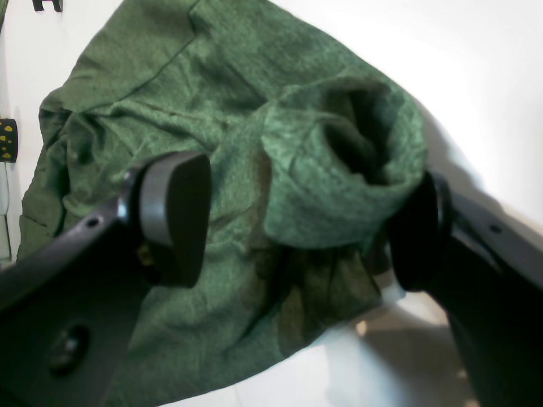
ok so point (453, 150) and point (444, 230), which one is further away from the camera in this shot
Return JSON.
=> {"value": "point (453, 150)"}
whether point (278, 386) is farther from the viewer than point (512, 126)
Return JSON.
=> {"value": true}
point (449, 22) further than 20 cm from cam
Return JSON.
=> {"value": false}
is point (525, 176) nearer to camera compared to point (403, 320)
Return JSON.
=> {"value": true}
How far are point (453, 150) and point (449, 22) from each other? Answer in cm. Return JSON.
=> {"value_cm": 4.0}
